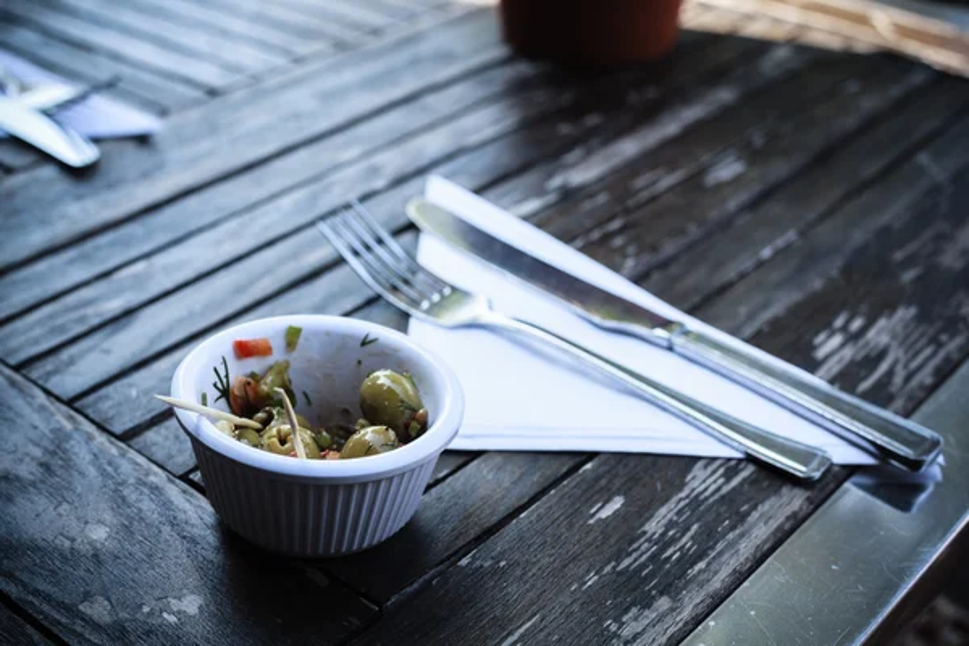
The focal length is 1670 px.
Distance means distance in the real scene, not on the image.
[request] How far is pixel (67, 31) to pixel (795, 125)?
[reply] Around 341 millimeters.
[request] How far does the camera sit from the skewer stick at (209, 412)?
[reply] Maybe 446 millimeters.
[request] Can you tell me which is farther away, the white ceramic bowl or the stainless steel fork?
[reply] The stainless steel fork lies farther out.
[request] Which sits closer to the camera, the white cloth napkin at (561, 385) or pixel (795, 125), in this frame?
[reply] The white cloth napkin at (561, 385).
